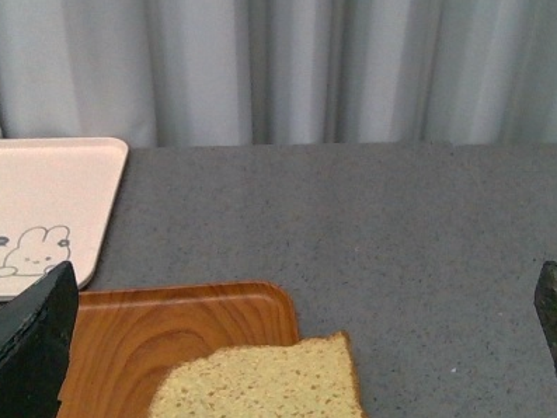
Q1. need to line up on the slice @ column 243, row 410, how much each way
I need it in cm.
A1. 1.2cm to the left, 26.2cm down

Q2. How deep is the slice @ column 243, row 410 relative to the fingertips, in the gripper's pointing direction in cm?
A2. 15.5cm

